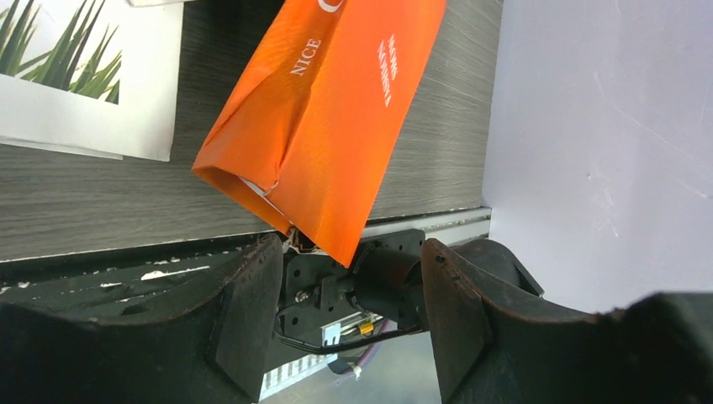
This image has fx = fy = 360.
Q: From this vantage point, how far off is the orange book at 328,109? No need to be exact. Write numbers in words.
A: Eighteen centimetres.
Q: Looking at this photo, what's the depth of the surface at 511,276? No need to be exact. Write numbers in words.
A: Twenty-seven centimetres.
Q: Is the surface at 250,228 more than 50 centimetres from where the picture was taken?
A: Nope.
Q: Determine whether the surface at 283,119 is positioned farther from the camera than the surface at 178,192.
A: Nope.
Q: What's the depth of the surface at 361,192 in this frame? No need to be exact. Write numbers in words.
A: Twenty-five centimetres.
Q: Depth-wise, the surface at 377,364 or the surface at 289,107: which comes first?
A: The surface at 289,107.
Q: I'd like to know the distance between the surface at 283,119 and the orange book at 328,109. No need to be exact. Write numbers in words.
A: Three centimetres.
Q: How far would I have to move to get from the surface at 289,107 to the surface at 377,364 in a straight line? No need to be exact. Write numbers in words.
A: Thirty-four centimetres.
